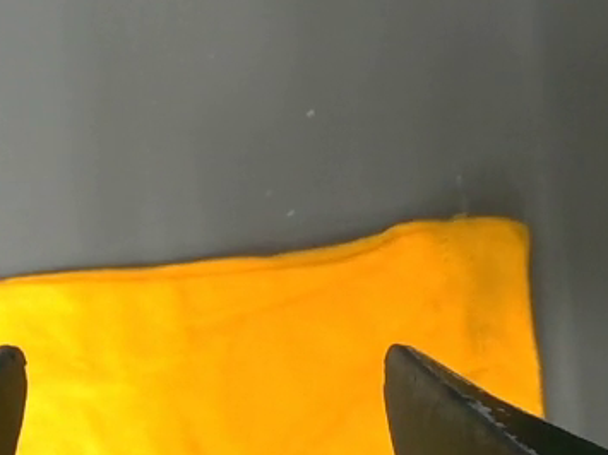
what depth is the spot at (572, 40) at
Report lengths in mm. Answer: Maybe 167 mm.
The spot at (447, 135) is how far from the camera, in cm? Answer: It's 17.8 cm away.
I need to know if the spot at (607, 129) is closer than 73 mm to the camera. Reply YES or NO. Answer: NO
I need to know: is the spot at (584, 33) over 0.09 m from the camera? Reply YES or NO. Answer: YES
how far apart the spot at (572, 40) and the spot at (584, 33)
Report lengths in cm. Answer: That's roughly 0.3 cm.
